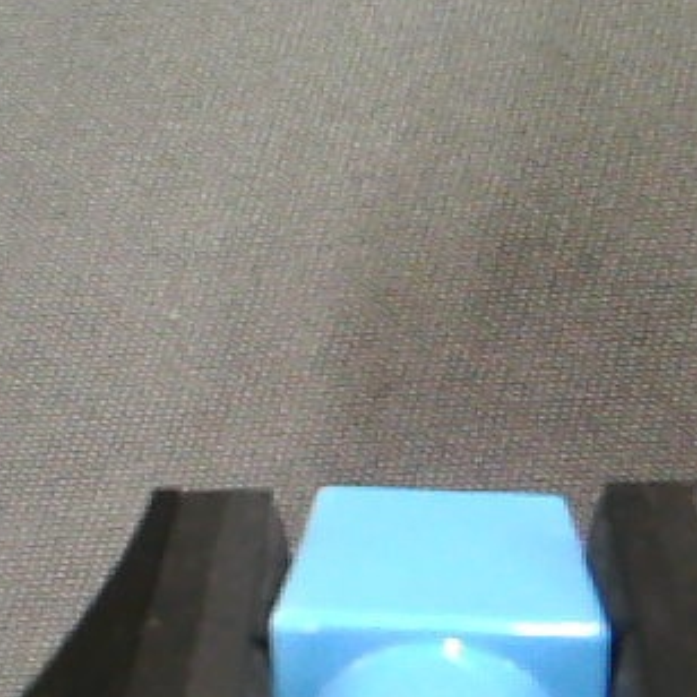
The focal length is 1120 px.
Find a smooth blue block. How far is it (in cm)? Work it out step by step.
Location: (442, 634)
Edges: (272, 646), (608, 674)
Size in the image = √((608 - 272)² + (674 - 646)²) = 337 px
True size ≈ 2.7 cm
Distance from the camera = focal length · true size / size in the image = 1120 · 2.7 / 337 = 9.0 cm
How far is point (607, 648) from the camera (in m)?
0.092
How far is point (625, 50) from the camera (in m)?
0.299
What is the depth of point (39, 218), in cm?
29.6
